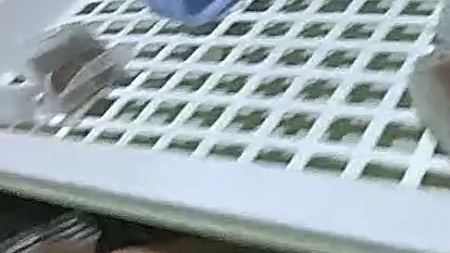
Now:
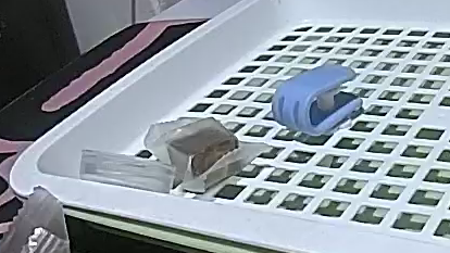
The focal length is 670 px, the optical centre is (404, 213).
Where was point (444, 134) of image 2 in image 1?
[352, 3]
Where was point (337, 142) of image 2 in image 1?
[227, 29]
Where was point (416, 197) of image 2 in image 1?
[308, 89]
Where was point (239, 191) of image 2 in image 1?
[109, 106]
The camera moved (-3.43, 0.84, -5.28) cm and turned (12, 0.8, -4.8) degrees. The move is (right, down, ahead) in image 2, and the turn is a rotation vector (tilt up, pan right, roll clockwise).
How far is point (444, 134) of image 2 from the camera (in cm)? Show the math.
Match in image 1: (352, 3)
Lens distortion: too large to triangulate
Depth by eye ≈ 28.6 cm
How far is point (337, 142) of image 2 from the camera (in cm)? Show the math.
Match in image 1: (227, 29)
Lens distortion: too large to triangulate
Depth by eye ≈ 28.9 cm
